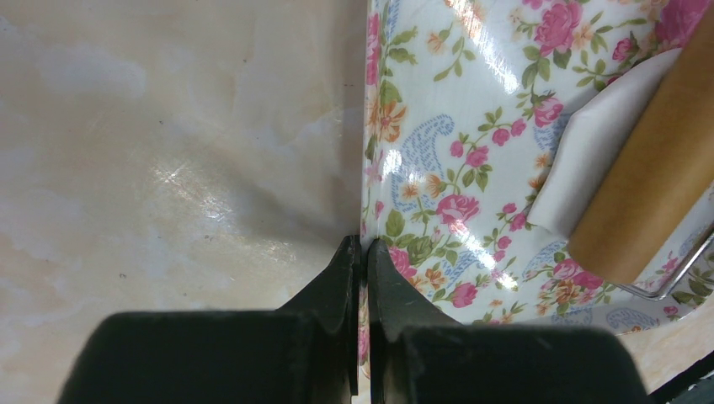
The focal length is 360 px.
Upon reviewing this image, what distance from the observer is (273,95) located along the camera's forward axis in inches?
4.54

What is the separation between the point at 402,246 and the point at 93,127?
0.116m

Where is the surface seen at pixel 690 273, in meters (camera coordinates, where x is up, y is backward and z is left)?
(-0.043, -0.217, -0.197)

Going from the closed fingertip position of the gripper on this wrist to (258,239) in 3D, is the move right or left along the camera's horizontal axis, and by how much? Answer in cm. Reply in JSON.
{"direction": "left", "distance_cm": 4.0}

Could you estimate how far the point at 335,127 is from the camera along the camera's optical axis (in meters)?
0.125

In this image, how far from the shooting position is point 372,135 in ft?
0.413

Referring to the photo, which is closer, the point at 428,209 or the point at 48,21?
the point at 48,21

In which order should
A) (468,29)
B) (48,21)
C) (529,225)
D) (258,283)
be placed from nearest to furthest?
(48,21) < (468,29) < (258,283) < (529,225)

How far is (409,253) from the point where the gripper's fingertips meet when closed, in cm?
2.2

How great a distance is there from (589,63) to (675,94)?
32 mm

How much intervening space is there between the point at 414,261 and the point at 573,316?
119mm

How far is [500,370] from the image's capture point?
0.031 meters

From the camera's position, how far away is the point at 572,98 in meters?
0.141

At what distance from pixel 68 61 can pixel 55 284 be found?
7.8 cm

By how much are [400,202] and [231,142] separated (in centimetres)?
6.7

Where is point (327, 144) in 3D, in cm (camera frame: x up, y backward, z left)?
(2.0, -12.7, 1.3)

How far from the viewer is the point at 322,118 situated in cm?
12.2

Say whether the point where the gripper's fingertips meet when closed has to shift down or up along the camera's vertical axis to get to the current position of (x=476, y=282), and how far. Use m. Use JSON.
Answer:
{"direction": "down", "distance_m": 0.020}

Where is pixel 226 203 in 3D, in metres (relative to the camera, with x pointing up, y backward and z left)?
(0.000, -0.128, 0.048)

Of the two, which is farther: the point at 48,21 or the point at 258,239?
the point at 258,239

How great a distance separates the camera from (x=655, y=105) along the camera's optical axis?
0.451 ft

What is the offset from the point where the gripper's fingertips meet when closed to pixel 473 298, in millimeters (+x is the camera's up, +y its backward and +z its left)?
(-29, -33, -55)

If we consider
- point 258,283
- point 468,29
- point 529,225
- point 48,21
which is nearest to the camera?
point 48,21

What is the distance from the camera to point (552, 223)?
0.551 ft

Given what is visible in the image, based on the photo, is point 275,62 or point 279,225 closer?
point 275,62

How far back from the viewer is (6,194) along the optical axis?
4.31 inches

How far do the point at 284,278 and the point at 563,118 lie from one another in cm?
13.0
